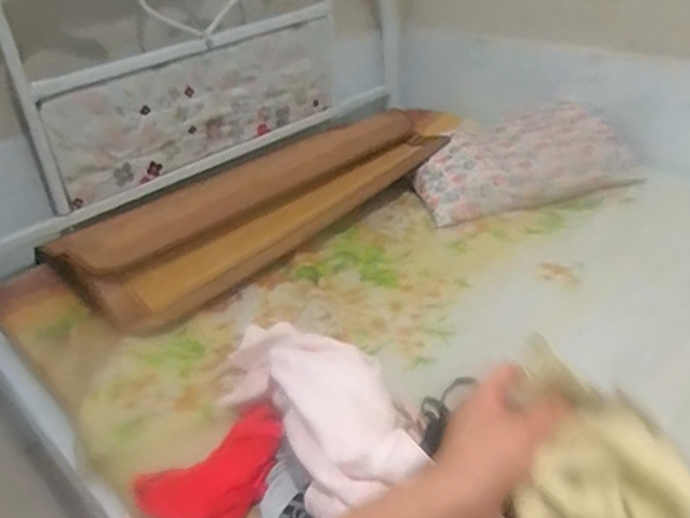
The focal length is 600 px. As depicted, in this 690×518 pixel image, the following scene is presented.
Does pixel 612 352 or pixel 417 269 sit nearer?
pixel 612 352

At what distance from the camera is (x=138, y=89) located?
117.9 cm

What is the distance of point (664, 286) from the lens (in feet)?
3.294

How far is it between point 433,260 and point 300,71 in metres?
0.642

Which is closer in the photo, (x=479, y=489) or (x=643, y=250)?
(x=479, y=489)

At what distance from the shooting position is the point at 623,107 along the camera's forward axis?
4.444ft

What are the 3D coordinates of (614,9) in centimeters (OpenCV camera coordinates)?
(58.8, -54.6, 132.0)

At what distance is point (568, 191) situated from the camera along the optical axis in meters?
1.251

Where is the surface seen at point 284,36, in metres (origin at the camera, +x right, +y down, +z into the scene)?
(-0.138, -0.507, 1.379)

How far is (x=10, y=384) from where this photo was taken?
1.199 metres

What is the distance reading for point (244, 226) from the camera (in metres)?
1.134

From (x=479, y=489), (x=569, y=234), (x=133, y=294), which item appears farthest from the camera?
(x=569, y=234)

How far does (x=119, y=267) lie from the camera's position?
102.3 centimetres

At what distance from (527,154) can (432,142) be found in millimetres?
212

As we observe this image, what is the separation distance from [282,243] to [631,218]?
69.2 cm

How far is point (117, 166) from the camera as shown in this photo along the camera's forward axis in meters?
1.200

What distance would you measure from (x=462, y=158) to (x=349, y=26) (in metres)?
0.528

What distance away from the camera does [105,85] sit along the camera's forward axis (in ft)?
3.713

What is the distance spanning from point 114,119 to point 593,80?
1050mm

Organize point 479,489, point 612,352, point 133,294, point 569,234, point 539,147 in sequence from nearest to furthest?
point 479,489 < point 612,352 < point 133,294 < point 569,234 < point 539,147

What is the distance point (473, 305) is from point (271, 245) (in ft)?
1.252

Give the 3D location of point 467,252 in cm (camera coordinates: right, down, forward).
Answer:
(22.5, -1.3, 110.9)

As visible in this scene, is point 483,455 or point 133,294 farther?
point 133,294
